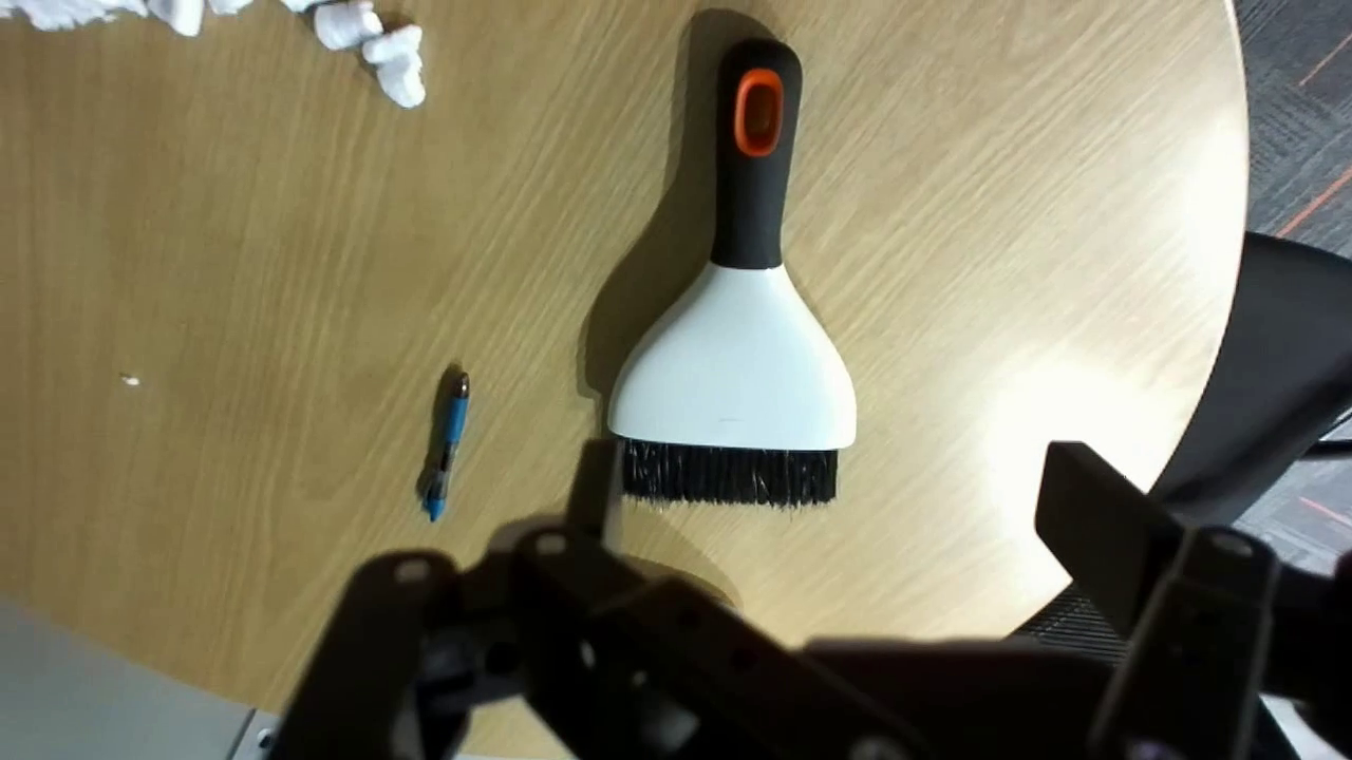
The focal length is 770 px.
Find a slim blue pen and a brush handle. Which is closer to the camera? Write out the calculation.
Slim blue pen: pixel (434, 502), depth: about 54.2 cm
Brush handle: pixel (763, 70), depth: about 32.5 cm
Depths: 32.5 < 54.2
Closer: brush handle
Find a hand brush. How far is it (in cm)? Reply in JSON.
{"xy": [734, 392], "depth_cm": 46.3}
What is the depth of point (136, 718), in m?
0.85
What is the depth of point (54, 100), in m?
0.38
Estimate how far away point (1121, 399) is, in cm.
46.6
